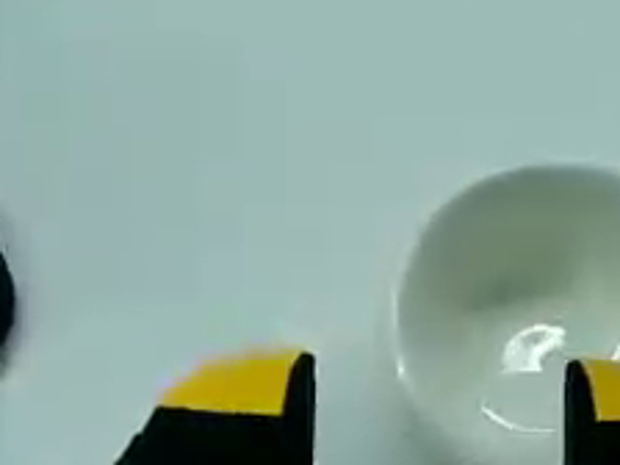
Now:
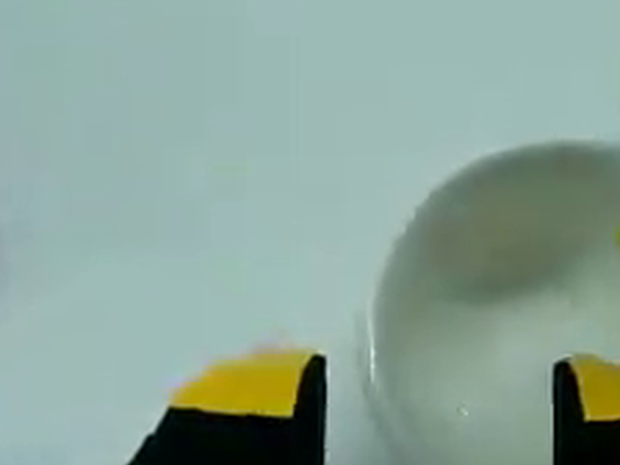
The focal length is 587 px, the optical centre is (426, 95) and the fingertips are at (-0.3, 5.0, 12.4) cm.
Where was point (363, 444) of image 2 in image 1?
[383, 442]
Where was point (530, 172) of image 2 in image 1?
[525, 192]
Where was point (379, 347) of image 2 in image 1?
[404, 353]
